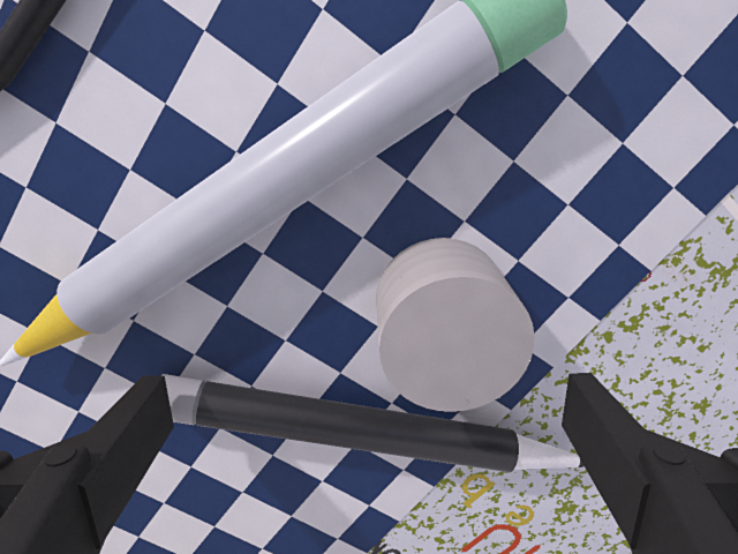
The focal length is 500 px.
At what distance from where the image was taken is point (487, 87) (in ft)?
0.34

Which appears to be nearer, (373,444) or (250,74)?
(250,74)

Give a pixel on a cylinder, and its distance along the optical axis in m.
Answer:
(450, 327), 0.099 m

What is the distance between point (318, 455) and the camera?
0.14 metres

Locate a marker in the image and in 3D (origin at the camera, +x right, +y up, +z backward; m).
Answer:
(295, 163), at (-0.014, 0.022, -0.094)

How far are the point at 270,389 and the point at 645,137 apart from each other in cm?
10.9

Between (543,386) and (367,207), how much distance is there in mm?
69

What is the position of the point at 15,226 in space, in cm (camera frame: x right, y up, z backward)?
(-8.1, 1.2, -11.4)

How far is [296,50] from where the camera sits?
0.330 ft

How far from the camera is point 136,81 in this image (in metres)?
0.10

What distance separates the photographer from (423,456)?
128 millimetres

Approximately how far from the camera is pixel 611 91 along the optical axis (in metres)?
0.10

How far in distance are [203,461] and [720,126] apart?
0.506 feet

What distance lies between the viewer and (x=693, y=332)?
0.13 meters

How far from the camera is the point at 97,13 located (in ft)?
0.32

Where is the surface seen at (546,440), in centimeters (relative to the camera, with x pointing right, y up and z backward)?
(5.1, -4.7, -14.2)

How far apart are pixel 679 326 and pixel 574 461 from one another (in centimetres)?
4.5

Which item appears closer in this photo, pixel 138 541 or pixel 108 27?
pixel 108 27
